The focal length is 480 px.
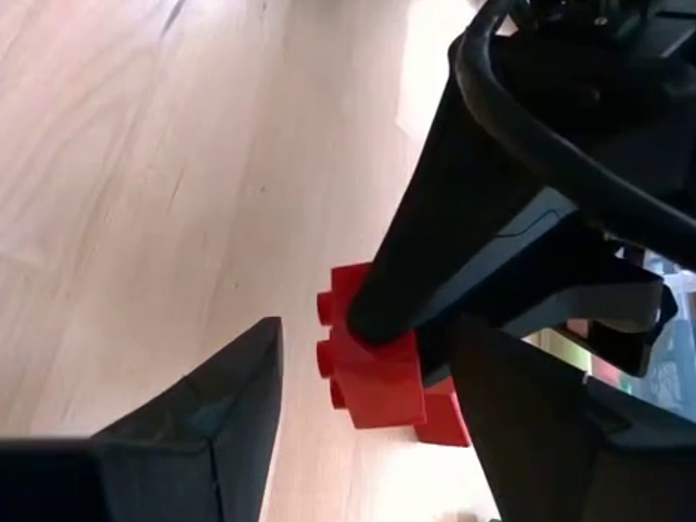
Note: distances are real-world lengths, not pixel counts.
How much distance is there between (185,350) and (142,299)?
0.024m

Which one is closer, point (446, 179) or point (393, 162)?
point (446, 179)

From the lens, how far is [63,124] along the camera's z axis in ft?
0.503

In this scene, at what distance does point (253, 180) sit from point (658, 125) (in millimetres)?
153

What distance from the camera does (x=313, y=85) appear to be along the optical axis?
0.254 m

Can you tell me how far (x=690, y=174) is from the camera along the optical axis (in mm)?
133

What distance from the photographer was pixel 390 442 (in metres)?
0.251

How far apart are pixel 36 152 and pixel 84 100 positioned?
26mm

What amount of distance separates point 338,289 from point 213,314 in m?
0.079

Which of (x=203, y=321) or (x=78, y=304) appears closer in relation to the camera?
(x=78, y=304)

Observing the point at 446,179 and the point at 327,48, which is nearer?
the point at 446,179

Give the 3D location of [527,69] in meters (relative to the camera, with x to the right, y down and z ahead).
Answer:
(0.040, -0.043, 0.111)

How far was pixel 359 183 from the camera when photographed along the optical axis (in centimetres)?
27.0

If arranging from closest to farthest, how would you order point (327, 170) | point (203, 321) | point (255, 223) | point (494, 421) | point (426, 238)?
point (494, 421), point (426, 238), point (203, 321), point (255, 223), point (327, 170)

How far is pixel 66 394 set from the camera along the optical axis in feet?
0.460

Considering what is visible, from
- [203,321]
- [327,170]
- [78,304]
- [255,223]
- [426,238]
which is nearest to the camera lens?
[426,238]

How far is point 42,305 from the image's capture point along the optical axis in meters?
0.139

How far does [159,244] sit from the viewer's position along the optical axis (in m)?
0.172

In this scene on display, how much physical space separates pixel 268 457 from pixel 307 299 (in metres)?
0.136

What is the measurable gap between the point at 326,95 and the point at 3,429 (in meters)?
0.209

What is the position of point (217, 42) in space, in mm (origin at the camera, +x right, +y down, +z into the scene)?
(-58, -97, 210)

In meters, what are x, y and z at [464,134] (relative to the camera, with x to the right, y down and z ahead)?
(0.028, -0.030, 0.118)

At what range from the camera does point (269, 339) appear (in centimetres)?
9.0
